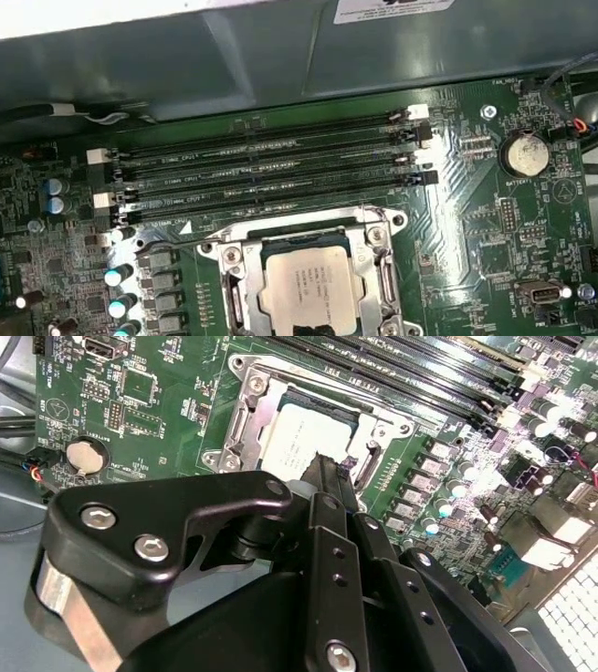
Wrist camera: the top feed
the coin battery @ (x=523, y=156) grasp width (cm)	2.5
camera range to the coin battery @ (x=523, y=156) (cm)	20.9
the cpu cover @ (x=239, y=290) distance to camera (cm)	20.7
